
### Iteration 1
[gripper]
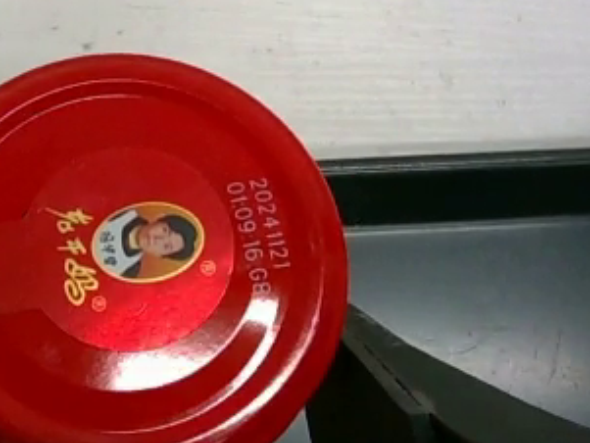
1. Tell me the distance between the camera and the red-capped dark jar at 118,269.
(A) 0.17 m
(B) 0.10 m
B
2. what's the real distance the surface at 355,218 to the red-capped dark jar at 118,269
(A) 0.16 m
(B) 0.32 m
A
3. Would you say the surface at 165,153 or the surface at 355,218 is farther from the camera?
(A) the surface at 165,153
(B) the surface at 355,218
B
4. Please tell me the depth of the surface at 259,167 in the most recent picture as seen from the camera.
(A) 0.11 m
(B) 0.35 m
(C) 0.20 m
A
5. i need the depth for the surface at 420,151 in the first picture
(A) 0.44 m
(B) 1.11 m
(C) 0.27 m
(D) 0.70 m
C

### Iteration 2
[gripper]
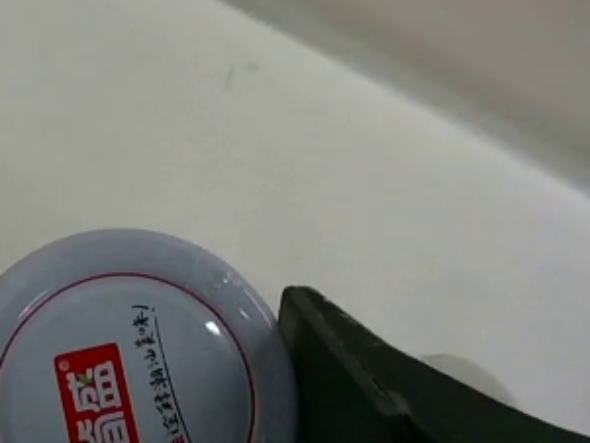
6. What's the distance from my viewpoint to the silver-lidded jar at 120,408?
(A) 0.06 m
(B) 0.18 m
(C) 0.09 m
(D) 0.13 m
D
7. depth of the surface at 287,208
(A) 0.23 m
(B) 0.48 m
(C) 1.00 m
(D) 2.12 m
B
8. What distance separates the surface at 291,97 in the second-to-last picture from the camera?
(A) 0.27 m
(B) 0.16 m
A
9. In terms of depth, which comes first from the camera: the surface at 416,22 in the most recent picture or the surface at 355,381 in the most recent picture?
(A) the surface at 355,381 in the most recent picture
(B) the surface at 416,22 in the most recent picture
A
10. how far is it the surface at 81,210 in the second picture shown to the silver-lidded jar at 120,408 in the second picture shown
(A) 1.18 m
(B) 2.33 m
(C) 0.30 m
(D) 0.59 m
C
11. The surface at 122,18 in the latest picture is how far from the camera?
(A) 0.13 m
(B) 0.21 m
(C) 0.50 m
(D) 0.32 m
C
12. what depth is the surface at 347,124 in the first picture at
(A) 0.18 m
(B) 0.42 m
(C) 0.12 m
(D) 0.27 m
D
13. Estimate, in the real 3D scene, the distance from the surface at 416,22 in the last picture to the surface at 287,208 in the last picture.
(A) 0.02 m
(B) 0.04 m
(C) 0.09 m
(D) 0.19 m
D
